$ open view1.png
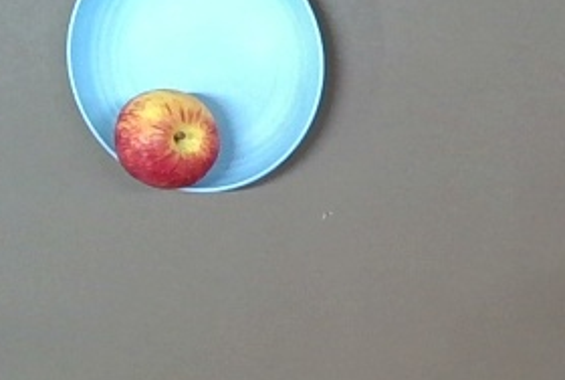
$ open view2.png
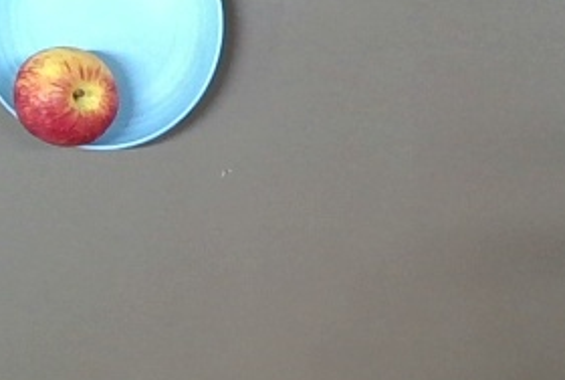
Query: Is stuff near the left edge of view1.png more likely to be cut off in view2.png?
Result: yes
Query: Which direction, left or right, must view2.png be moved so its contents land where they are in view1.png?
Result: right
